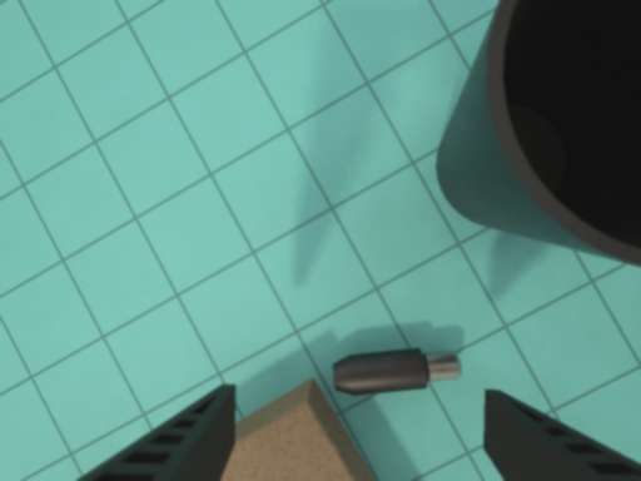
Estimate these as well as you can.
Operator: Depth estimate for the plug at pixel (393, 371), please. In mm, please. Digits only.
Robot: 140
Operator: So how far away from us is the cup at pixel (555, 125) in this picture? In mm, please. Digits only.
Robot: 145
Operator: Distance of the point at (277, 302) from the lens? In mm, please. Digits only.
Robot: 158
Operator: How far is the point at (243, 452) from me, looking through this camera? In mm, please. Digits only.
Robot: 134
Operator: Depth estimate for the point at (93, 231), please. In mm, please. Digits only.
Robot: 164
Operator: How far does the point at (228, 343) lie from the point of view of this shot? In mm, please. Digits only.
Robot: 160
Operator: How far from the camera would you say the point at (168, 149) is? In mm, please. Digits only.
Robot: 162
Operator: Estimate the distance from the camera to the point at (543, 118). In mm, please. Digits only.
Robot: 146
